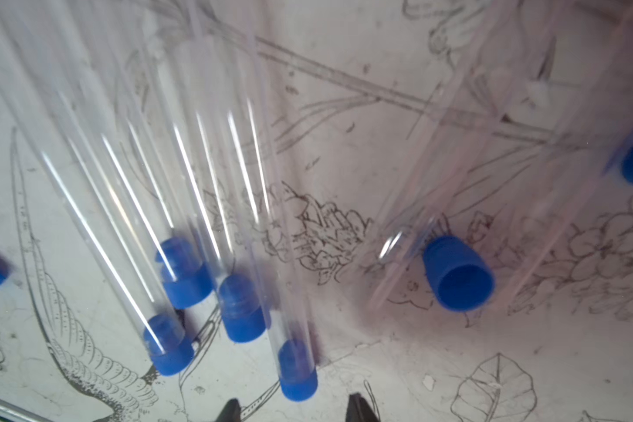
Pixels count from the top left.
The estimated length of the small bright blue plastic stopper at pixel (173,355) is 2.3 cm.
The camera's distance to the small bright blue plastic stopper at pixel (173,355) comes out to 11.5 cm.
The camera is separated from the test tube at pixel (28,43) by 8.2 cm.
